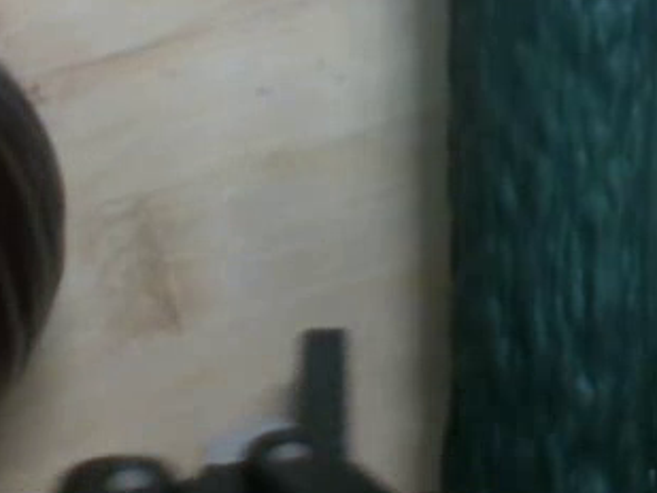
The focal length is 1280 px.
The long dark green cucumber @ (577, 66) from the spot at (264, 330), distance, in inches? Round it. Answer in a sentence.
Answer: Measured point to point, the long dark green cucumber @ (577, 66) and the spot at (264, 330) are 3 inches apart.
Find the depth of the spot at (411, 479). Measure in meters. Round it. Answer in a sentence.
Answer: The spot at (411, 479) is at a depth of 0.21 meters.
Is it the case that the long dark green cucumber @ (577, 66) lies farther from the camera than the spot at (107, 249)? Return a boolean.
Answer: false
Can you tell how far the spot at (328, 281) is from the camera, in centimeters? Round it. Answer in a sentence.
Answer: The distance from the camera to the spot at (328, 281) is 21 centimeters.
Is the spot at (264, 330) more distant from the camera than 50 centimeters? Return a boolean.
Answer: false
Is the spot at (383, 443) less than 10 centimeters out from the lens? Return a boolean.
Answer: false
